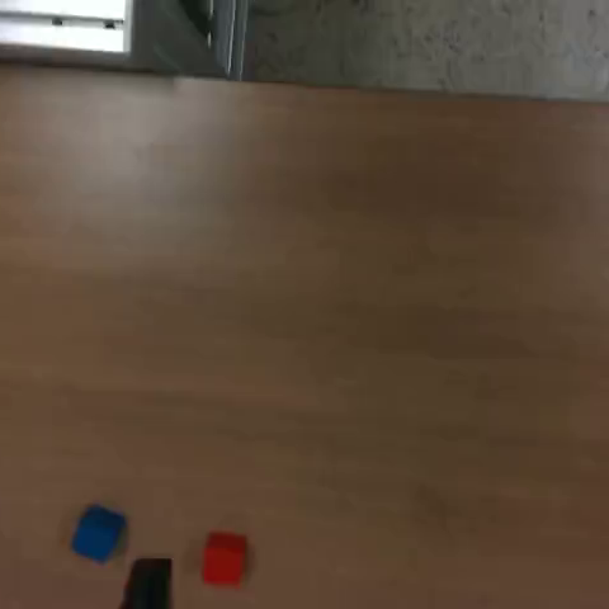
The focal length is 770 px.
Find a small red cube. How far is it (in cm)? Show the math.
Position in the image: (225, 552)
Edges: (205, 557), (245, 561)
Size in pixels = √((245 − 205)² + (561 − 557)²) = 40 px
True size ≈ 2.7 cm
Distance = focal length × true size ÷ size in pixels = 770 × 2.7 ÷ 40 = 52.0 cm
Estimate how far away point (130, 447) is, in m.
0.529
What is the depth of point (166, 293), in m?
0.510
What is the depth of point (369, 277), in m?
0.495
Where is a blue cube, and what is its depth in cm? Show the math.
Position in the image: (100, 527)
Edges: (89, 557), (107, 509)
Size in pixels = √((107 − 89)² + (557 − 509)²) = 51 px
True size ≈ 3.3 cm
Distance = focal length × true size ÷ size in pixels = 770 × 3.3 ÷ 51 = 49.8 cm
